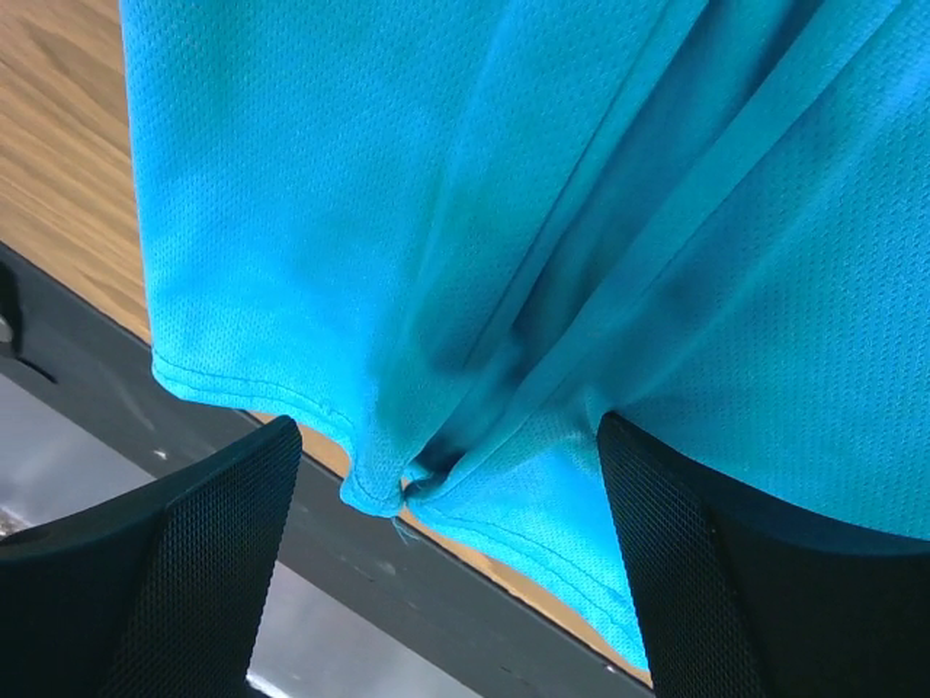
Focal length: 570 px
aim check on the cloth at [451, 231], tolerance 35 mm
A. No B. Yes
A.
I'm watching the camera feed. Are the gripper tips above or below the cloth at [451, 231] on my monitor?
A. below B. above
A.
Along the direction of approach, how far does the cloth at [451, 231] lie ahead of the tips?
17 mm.
